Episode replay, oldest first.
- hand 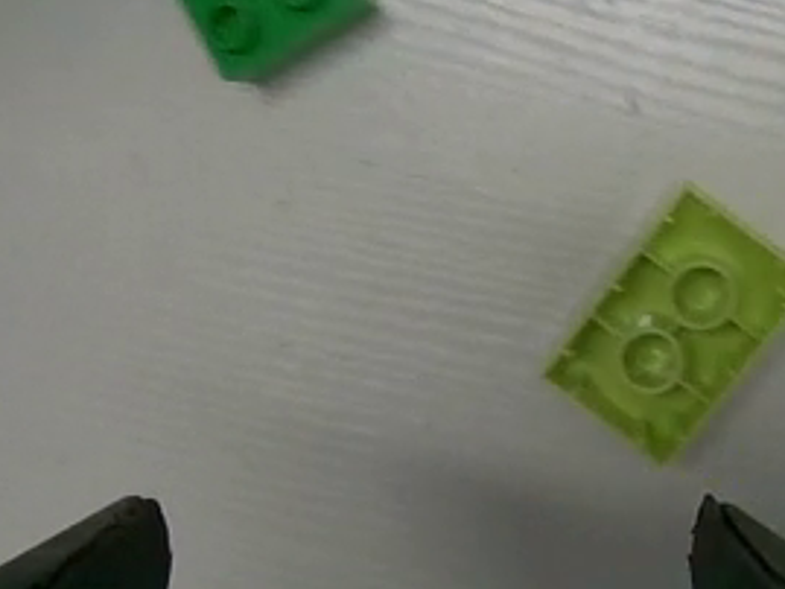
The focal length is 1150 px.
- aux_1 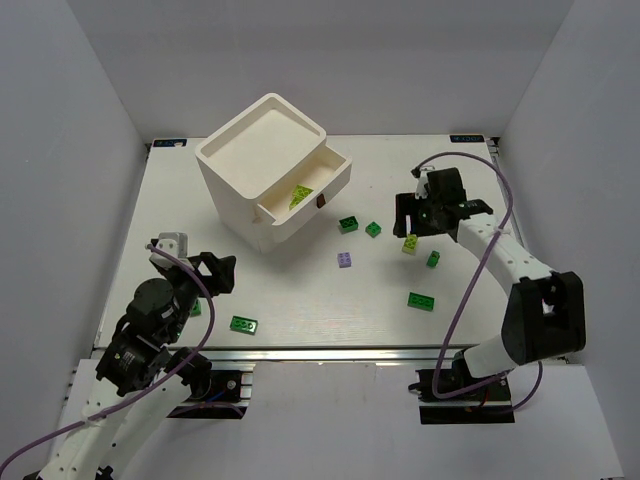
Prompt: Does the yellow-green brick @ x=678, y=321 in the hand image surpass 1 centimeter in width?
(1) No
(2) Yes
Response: 2

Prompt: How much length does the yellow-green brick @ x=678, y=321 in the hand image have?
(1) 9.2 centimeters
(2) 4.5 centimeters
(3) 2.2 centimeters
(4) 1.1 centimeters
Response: 2

